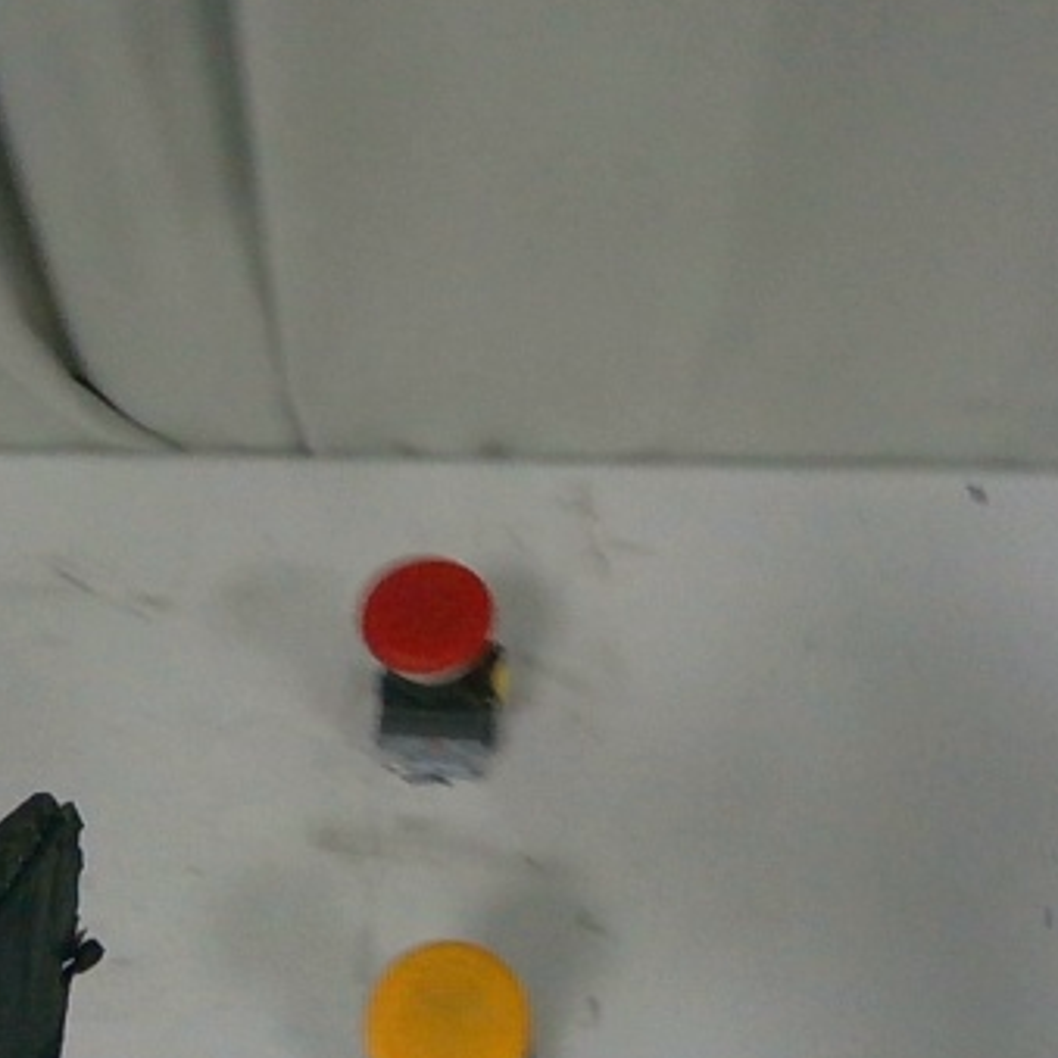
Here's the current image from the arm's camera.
Planning a pinch grasp: is the red-capped button seen at (426, 613) narrower than the 0.9 inches finger gap?
Answer: nope
Okay, the red-capped button seen at (426, 613) versus the yellow button seen at (447, 1006): which one's closer to the camera?
Answer: The yellow button is nearer.
What's the 3D distance the yellow button seen at (447, 1006) to the red-capped button seen at (426, 613)? No need to be exact.
Answer: Just about 4 inches.
